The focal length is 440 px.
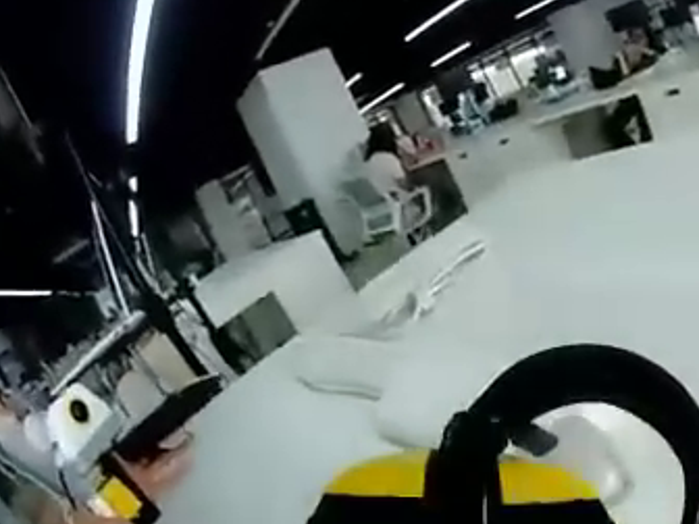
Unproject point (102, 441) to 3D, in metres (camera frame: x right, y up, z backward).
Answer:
(-0.244, -0.162, -0.344)

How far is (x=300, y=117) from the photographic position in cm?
470.9

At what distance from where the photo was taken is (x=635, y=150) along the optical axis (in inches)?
30.76

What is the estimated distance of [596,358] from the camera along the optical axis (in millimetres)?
114

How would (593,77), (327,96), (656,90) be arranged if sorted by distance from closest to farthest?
1. (656,90)
2. (593,77)
3. (327,96)

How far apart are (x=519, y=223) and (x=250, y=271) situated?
1.890 metres

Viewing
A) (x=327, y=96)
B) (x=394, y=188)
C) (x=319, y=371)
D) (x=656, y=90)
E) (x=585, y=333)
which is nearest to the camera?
(x=585, y=333)

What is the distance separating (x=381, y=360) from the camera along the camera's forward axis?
0.519 meters

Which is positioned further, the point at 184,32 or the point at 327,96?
the point at 327,96

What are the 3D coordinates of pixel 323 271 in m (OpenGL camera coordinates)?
(-0.144, -0.050, -2.408)

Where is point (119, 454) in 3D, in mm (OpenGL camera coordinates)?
(-238, -181, -361)

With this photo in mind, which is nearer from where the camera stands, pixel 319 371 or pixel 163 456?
pixel 163 456

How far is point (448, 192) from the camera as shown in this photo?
3393 mm

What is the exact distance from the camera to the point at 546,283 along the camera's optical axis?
0.462 meters

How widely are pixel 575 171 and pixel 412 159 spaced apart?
289.1cm

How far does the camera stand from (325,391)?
53.1 centimetres

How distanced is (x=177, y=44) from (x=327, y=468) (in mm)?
4180

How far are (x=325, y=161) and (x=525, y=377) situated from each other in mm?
4776

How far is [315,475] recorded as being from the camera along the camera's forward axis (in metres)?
0.378

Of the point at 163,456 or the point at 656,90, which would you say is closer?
the point at 163,456

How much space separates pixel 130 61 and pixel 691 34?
17.771ft

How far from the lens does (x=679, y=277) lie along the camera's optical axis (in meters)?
0.316

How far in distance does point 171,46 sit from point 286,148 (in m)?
1.776
